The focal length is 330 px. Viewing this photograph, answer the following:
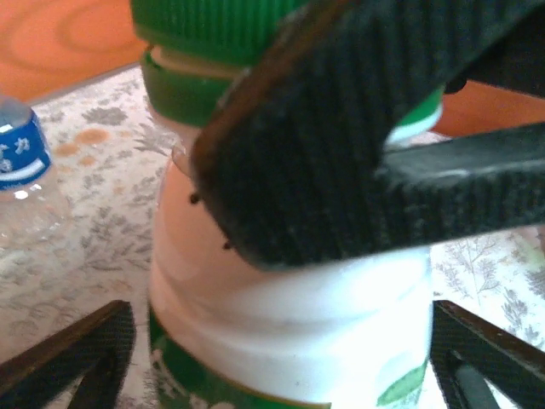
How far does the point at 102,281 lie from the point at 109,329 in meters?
0.227

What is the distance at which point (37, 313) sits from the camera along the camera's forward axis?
0.256m

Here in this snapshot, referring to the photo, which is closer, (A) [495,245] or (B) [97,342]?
(B) [97,342]

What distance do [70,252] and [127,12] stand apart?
53.1 cm

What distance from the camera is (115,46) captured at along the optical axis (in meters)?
0.632

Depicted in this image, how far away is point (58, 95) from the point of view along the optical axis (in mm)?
517

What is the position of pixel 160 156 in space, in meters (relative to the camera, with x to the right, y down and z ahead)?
(-0.146, -0.061, 0.431)

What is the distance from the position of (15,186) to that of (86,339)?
24.1 cm

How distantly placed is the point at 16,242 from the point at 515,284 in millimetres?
500

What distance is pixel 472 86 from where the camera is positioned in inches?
22.77

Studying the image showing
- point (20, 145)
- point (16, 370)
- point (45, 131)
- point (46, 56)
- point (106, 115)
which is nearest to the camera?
point (16, 370)

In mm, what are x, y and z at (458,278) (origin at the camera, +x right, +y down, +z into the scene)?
(194, 78, 346)

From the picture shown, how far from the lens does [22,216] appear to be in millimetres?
291

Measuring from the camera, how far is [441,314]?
8.8 centimetres

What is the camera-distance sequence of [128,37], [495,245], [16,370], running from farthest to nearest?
[128,37]
[495,245]
[16,370]

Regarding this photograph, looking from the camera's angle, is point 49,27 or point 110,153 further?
point 49,27

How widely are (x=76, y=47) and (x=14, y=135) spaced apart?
42.0 cm

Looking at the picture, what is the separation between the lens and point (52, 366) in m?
0.067

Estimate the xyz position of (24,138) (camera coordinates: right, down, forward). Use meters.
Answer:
(-0.183, -0.048, 0.241)

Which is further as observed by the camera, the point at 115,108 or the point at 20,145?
the point at 115,108

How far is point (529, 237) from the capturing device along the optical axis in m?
0.414

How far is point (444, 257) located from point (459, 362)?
1.042 feet

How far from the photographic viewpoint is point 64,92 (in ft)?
1.741
